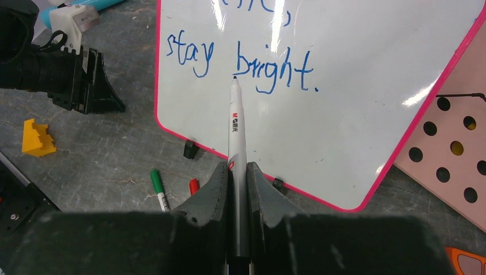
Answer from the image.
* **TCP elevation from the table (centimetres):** 24.6
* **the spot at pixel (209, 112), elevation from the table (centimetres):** 6.8
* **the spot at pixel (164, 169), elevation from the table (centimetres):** 0.0
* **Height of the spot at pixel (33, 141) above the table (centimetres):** 3.1
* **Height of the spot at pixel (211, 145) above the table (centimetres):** 3.0
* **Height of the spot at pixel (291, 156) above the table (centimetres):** 6.1
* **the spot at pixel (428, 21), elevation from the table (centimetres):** 19.9
